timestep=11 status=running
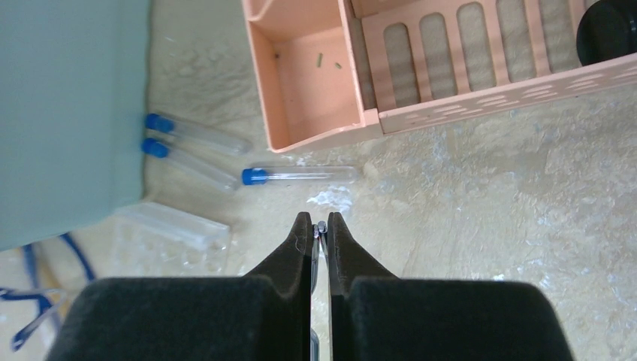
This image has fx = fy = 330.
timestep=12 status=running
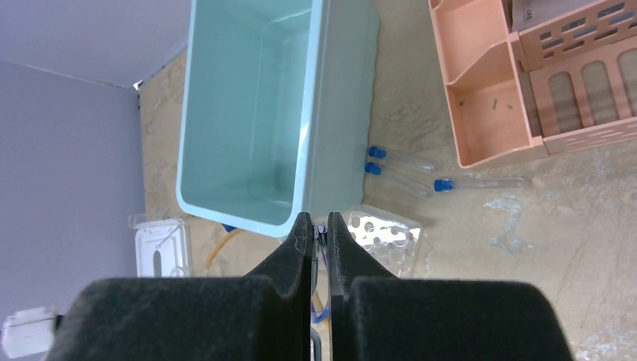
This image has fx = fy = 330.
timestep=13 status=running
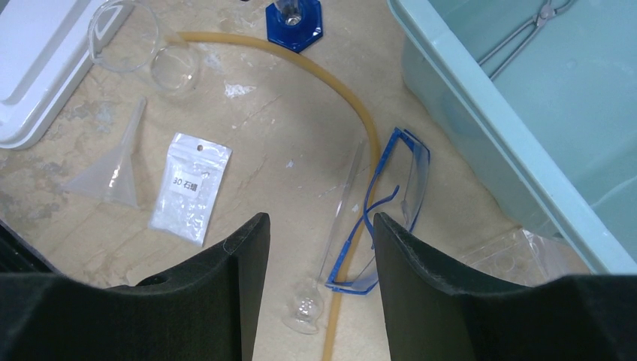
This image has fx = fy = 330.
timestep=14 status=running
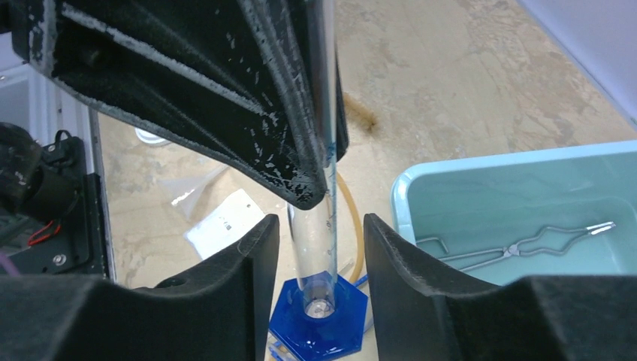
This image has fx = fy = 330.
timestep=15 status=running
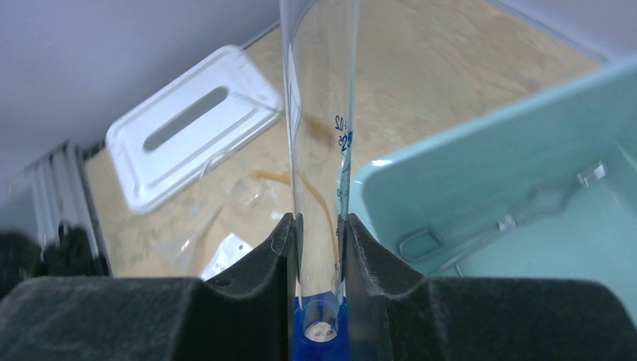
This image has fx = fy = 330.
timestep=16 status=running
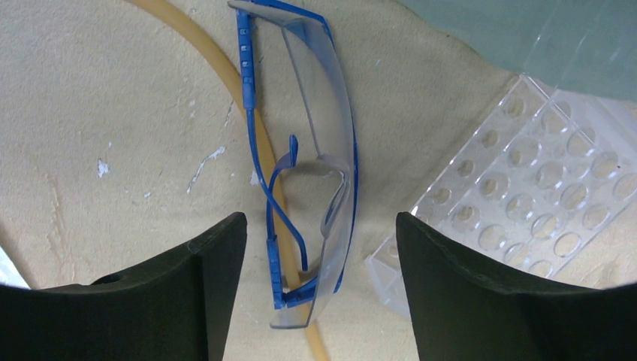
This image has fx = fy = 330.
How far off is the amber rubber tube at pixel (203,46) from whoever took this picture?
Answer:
about 14.1 centimetres
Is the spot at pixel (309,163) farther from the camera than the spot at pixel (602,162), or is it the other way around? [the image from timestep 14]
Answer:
the spot at pixel (602,162)
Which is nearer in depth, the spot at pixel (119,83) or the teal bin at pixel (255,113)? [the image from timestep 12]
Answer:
the teal bin at pixel (255,113)
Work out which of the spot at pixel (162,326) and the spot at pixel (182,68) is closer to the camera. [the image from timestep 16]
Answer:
the spot at pixel (162,326)
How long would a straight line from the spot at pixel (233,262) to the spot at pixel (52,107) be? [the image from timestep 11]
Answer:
about 15.3 centimetres
